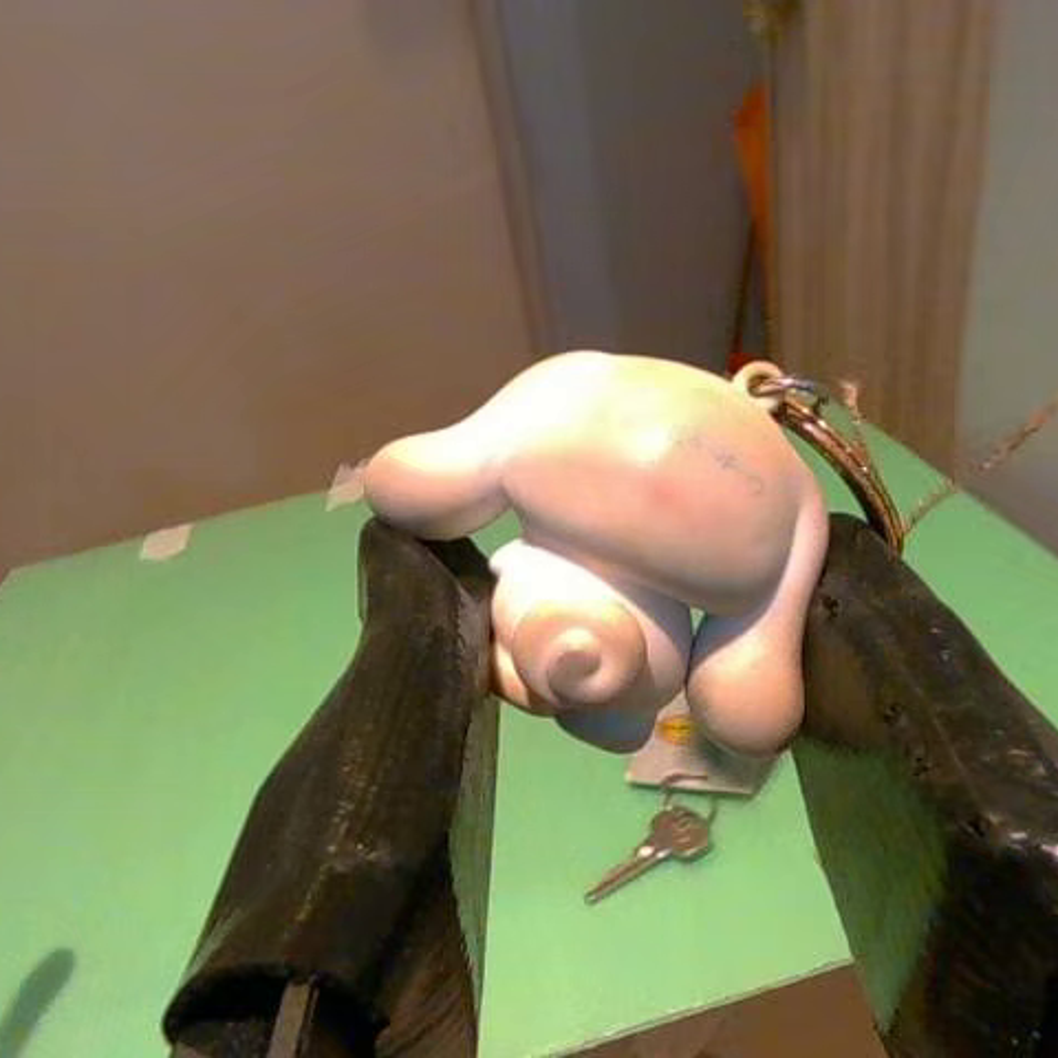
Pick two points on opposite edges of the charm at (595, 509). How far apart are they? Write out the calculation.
Real size ≈ 3.8 cm
Endpoints: (578, 734), (607, 356)
Size in the image = √((607 - 578)² + (734 - 356)²) = 379 px
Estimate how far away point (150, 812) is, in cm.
38.5
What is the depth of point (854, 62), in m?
0.74
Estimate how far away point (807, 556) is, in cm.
8.3
